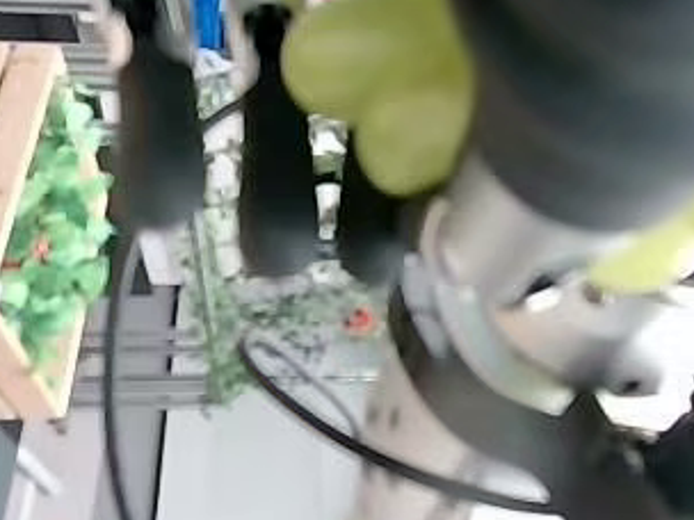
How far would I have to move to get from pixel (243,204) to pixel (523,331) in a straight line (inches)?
approx 4.1 in
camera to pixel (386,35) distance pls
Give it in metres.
Estimated at 0.127 m.
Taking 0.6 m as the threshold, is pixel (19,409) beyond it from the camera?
Yes
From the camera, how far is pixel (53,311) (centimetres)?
About 91.1 cm.
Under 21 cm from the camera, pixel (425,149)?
Yes
